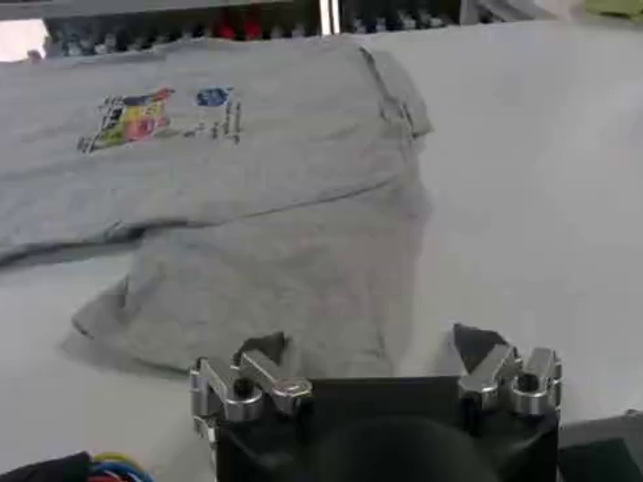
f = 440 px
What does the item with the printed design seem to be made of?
Soft fabric
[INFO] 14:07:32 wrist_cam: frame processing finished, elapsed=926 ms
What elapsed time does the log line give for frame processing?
926 ms
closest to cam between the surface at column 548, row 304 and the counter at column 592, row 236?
the surface at column 548, row 304
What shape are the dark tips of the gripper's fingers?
They look roughly triangular, with pointed ends.
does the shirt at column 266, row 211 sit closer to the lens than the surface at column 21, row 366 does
no
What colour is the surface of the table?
White
